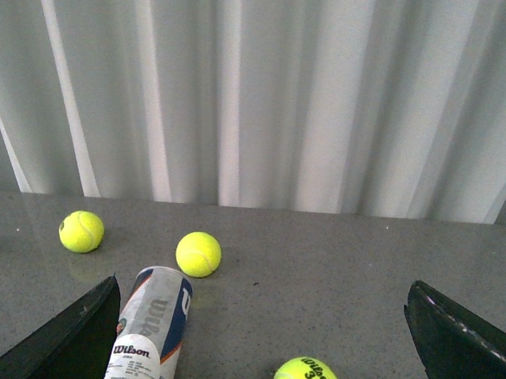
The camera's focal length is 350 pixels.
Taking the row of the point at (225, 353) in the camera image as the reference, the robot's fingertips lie above it.
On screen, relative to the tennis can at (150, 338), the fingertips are higher.
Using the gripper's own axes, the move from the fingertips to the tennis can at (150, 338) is 9 cm left, 21 cm down and 16 cm forward.
